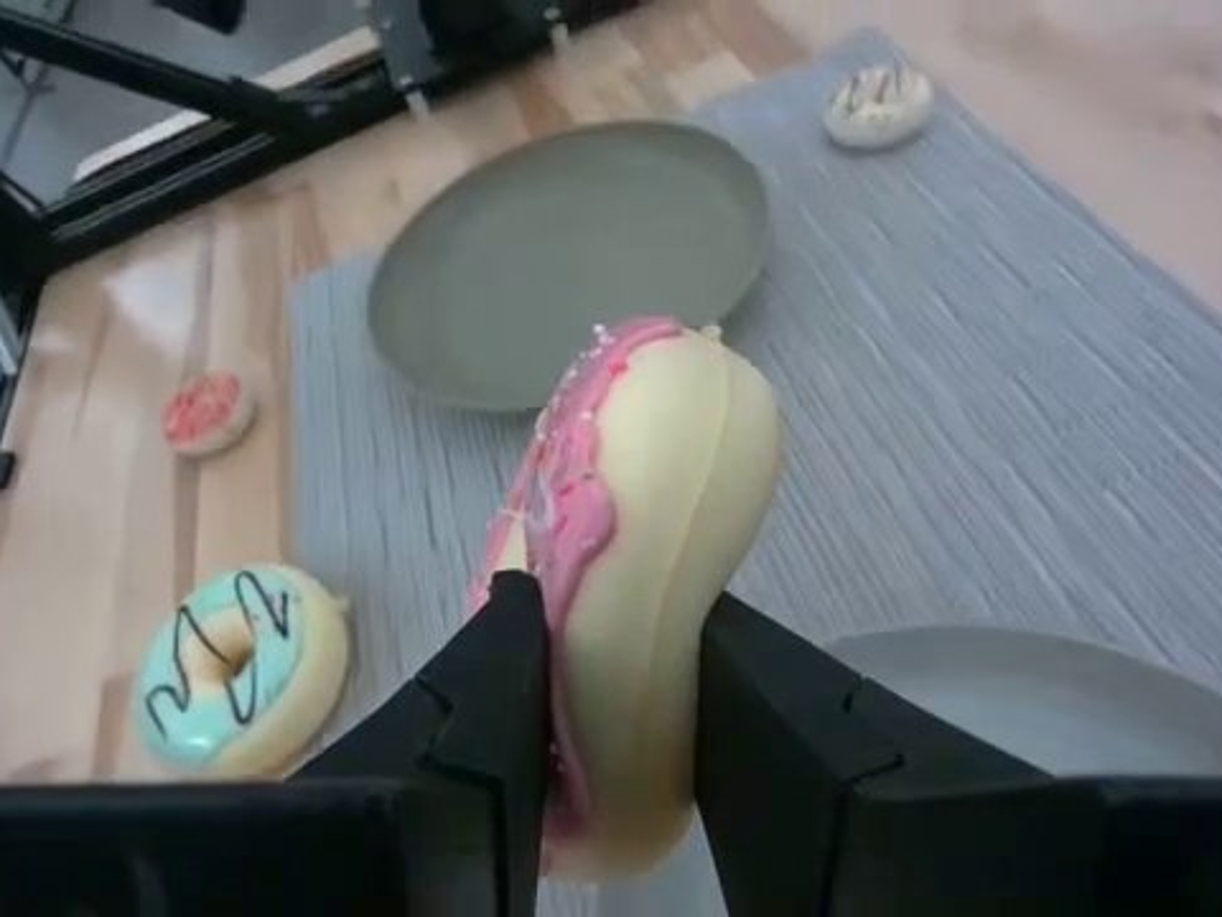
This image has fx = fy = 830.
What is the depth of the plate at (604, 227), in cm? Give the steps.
Actual span ~ 19.5 cm
Opposite edges: (377, 349), (754, 169)
Apparent span = sqrt((754 - 377)**2 + (349 - 169)**2) = 418 px
Depth = focal length * actual span / apparent span = 830 * 19.5 / 418 = 38.7 cm
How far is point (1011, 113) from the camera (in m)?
0.383
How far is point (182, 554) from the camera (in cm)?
38.3
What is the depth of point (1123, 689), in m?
0.221
